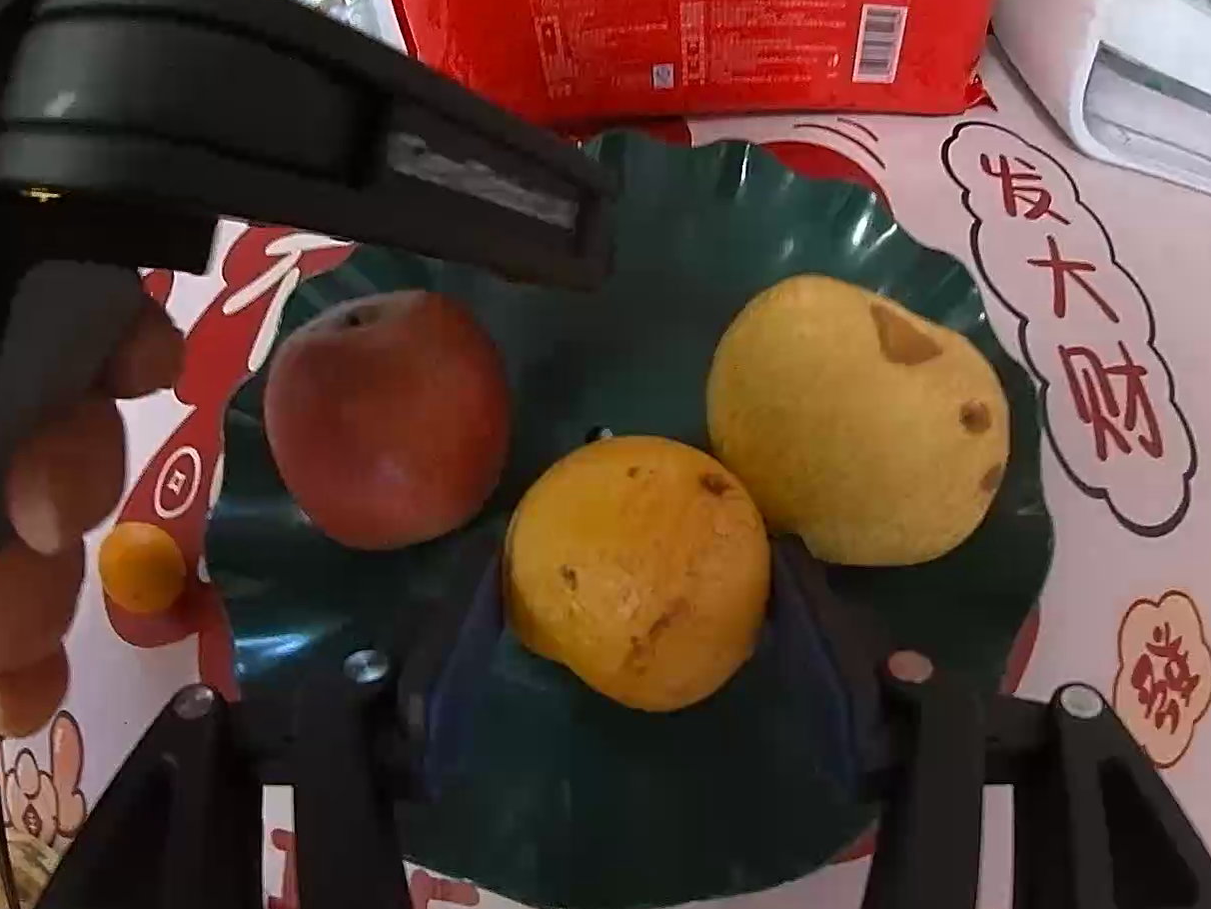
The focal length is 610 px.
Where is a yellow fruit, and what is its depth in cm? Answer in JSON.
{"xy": [635, 550], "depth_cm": 9.6}
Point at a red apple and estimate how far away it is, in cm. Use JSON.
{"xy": [386, 410], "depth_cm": 12.4}
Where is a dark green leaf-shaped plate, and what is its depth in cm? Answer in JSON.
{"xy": [581, 803], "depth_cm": 11.2}
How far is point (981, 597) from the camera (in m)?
0.122
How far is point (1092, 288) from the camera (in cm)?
19.8
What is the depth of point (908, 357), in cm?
11.5
